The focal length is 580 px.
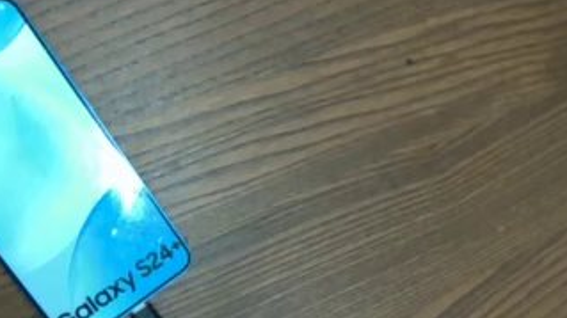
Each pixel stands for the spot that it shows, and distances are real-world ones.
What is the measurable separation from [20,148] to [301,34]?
0.160 metres

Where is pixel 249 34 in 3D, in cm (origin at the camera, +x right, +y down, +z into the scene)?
(-1.8, -6.8, 32.7)

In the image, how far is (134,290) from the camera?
0.938 ft

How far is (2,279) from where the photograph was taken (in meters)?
0.275

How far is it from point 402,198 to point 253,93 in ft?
0.359

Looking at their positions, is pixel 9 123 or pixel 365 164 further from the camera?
pixel 365 164

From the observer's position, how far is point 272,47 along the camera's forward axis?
330 mm

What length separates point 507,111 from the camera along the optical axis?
1.243 feet

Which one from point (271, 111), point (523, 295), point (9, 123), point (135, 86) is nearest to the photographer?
point (9, 123)

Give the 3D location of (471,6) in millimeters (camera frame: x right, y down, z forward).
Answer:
(121, -97, 377)

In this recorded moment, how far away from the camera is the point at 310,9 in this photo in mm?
340

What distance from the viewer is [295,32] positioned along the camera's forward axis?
0.336 m

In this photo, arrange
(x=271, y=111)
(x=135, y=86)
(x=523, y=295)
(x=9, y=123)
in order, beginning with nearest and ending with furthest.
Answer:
(x=9, y=123) → (x=135, y=86) → (x=271, y=111) → (x=523, y=295)

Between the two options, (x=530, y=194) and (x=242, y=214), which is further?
(x=530, y=194)

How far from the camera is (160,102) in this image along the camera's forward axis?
30.8cm

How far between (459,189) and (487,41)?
0.324 ft

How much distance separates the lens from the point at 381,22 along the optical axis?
354 millimetres

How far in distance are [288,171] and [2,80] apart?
0.489 ft

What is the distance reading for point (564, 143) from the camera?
393 millimetres

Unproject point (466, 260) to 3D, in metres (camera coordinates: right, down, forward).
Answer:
(0.117, 0.064, 0.359)

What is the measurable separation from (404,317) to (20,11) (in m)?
0.264

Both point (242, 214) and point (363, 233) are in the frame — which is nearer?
point (242, 214)

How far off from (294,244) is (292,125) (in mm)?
67
